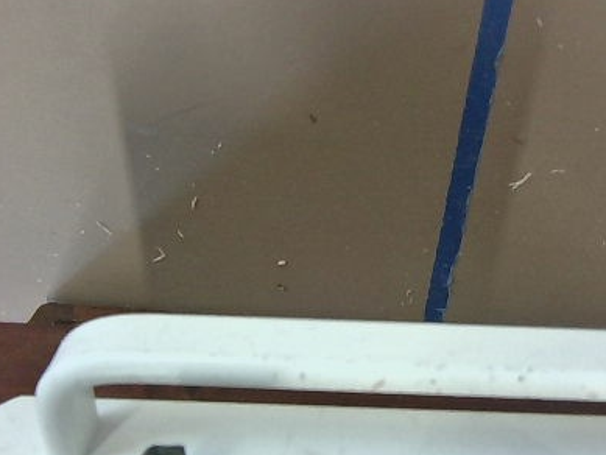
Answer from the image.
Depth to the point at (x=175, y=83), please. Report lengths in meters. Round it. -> 0.28 meters
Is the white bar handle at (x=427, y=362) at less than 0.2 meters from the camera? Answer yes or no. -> Yes
